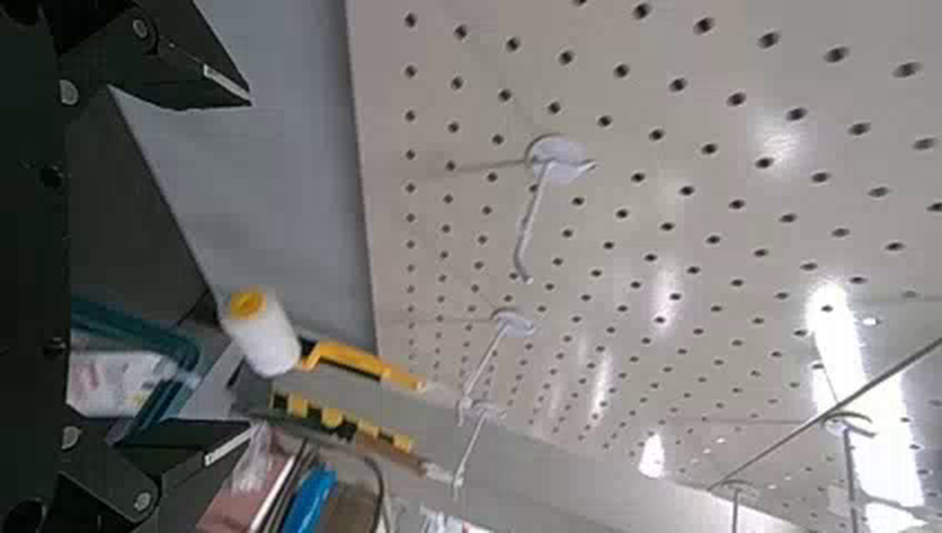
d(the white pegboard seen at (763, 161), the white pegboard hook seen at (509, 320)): 22.8 centimetres.
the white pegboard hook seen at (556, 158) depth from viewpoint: 29.1 centimetres.
